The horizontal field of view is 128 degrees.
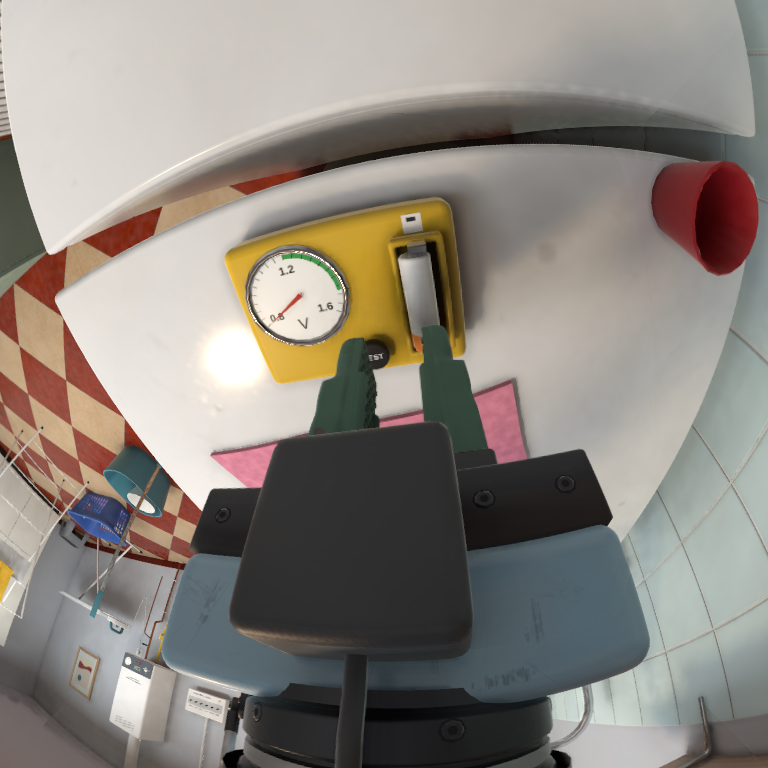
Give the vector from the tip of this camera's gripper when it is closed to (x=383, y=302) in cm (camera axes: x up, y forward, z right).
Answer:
(3.0, 1.6, -0.7)

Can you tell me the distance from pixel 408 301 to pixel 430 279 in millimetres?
15

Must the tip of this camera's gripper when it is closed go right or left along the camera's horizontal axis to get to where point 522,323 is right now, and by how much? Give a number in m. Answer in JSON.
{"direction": "right", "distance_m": 0.081}

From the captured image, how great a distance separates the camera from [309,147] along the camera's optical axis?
276 millimetres

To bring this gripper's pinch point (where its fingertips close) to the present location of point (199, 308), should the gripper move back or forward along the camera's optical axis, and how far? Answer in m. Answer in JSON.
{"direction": "forward", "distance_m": 0.044}

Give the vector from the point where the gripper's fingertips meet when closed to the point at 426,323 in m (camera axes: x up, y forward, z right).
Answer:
(0.016, 0.001, 0.014)

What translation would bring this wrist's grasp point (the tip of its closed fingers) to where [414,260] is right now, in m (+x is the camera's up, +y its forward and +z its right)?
(0.041, -0.017, 0.007)

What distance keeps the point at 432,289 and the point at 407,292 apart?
0.038 ft

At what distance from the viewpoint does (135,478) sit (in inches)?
59.14

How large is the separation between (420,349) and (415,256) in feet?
0.154

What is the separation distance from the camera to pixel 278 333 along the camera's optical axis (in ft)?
0.605

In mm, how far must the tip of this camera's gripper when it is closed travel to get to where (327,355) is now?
53

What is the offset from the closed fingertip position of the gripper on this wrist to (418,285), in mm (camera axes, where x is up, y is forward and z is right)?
(31, -10, 9)

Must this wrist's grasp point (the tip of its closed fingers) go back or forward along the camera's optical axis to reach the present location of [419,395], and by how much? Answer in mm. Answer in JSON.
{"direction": "forward", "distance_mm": 83}

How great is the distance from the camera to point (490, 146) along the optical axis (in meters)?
0.144

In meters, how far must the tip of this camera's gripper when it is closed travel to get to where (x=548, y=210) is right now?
0.119

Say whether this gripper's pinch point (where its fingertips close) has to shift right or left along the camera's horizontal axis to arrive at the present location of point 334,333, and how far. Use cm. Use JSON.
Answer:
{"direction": "left", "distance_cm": 3.3}

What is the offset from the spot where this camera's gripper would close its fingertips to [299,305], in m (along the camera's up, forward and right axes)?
(0.029, 0.016, -0.051)

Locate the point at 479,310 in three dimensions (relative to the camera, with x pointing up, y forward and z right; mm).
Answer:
(44, 200, 58)

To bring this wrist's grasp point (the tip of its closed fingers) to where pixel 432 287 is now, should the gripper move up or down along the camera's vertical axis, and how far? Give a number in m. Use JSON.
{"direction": "up", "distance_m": 0.032}
